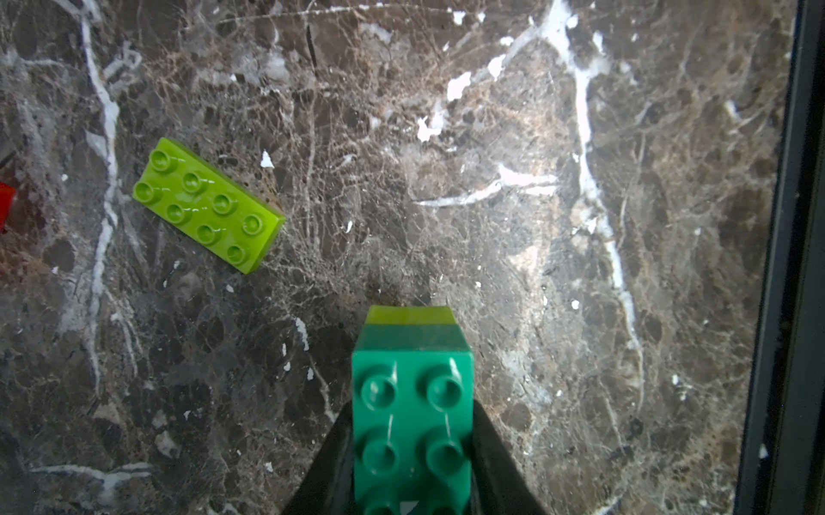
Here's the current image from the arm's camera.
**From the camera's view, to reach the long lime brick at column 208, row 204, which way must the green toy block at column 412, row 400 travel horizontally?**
Left.

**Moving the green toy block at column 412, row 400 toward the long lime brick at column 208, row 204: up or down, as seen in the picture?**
Up.

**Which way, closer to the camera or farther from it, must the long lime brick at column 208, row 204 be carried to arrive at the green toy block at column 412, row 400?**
Closer.

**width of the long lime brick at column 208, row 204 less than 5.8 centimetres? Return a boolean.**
True

